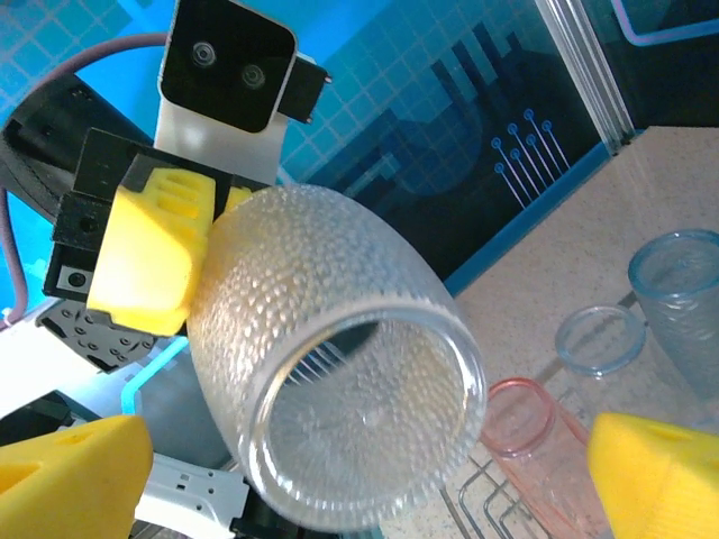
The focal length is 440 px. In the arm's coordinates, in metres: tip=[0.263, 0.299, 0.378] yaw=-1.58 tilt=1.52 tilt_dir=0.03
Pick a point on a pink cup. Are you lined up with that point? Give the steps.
Pink cup: at (539, 439)
Where the gripper would land, going straight down: (367, 437)
Offset right in the image: about -0.004 m
Offset up in the image: about 0.134 m
Image right, in the arm's axes = (cos(yaw), sin(yaw)) = (cos(-1.58), sin(-1.58)) = (-0.009, -1.000)
Image up, in the arm's axes = (-sin(yaw), cos(yaw)) = (1.000, -0.009)
Move = offset right * image right + offset up * image up = -0.004 * (-0.009, -1.000) + 0.134 * (1.000, -0.009) = (0.134, 0.003) m
New position = tip + move = (0.263, 0.299) + (0.134, 0.003) = (0.397, 0.302) m
Distance to move = sqrt(0.134^2 + 0.003^2) = 0.134 m
Lined up (within 0.02 m)? 0.134 >= 0.02, so no
